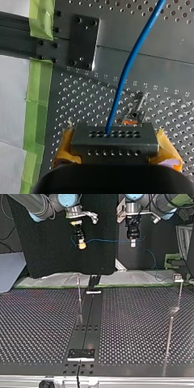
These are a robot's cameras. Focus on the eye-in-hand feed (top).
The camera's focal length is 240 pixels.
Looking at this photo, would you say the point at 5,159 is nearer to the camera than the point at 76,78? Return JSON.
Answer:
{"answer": false}
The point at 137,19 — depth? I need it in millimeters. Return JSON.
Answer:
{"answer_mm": 443}
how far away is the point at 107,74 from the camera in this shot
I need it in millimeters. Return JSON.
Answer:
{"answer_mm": 482}
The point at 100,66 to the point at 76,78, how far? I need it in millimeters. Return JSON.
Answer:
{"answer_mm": 58}
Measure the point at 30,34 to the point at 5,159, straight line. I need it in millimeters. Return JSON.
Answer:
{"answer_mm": 304}
